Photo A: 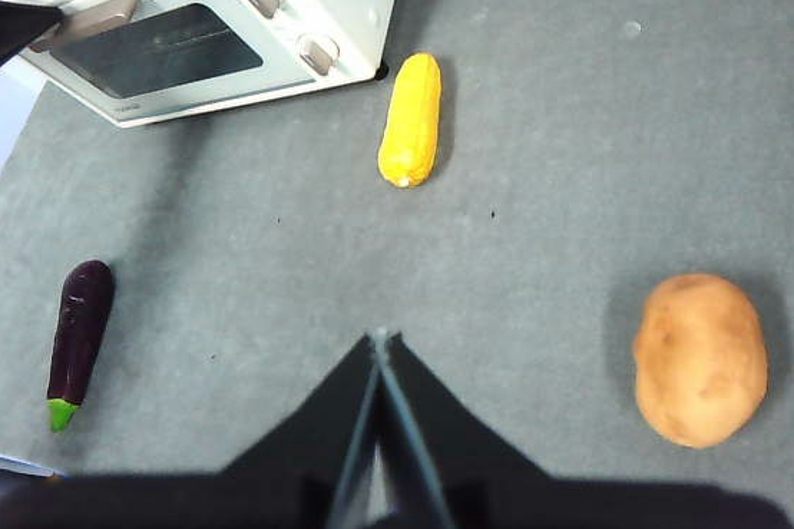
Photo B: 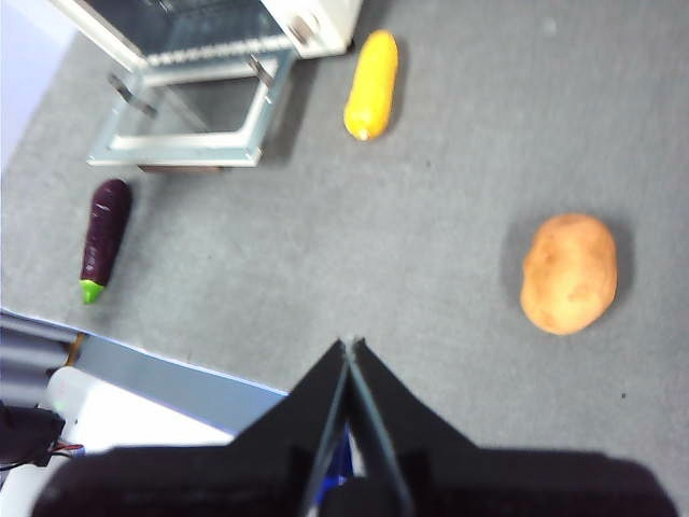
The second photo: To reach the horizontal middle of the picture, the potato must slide left.
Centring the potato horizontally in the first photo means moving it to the left.
